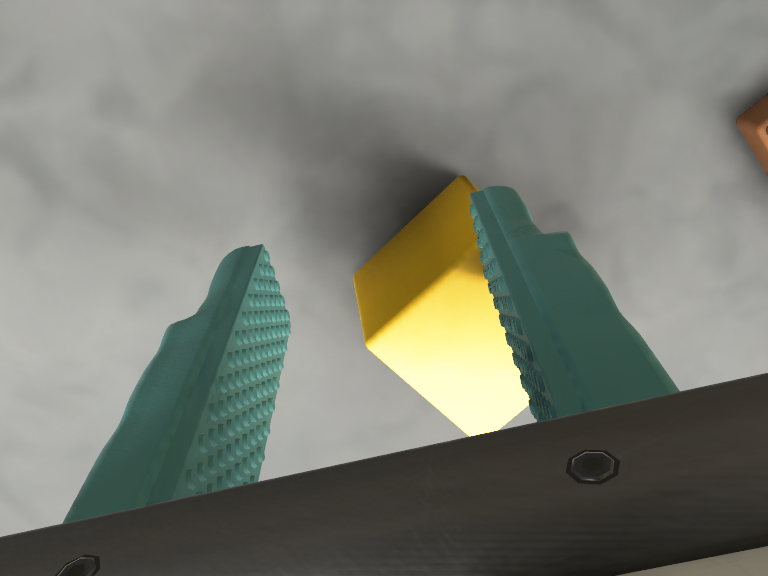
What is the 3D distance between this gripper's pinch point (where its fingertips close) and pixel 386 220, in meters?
0.046

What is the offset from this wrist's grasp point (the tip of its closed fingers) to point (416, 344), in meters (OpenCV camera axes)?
(0.010, 0.022, 0.008)

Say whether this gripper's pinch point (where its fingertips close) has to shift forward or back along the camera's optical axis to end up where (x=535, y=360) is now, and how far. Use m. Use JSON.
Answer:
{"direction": "back", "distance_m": 0.078}

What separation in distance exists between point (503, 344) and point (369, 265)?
0.175 feet

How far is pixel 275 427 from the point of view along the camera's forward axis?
0.841 ft

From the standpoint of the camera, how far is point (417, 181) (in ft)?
0.738

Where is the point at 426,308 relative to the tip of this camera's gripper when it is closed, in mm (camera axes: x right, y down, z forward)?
(13, 12, 4)

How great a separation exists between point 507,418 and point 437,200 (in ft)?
0.223

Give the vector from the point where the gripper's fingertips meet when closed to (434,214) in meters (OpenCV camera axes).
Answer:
(0.017, -0.015, 0.032)

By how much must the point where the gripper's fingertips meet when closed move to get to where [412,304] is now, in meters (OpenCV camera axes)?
(0.009, 0.011, 0.003)

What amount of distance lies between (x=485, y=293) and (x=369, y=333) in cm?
3.2

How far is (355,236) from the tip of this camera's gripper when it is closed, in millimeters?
46

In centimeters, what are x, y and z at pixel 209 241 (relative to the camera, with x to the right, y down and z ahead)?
(-5.3, -1.4, 22.4)

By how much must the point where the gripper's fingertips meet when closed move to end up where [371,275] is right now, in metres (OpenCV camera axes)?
(-0.002, 0.003, 0.036)

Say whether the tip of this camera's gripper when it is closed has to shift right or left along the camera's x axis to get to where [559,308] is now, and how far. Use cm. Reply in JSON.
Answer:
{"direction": "right", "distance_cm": 2.9}

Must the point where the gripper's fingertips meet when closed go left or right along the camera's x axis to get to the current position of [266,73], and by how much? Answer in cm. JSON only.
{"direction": "left", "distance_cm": 3.1}

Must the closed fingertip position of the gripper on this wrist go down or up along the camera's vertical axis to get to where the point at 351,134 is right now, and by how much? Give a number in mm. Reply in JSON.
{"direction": "up", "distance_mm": 38}

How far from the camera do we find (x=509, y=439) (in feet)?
0.242

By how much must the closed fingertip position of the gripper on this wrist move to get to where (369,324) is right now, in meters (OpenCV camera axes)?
(-0.002, 0.017, 0.013)

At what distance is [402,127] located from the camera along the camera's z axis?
21.7cm
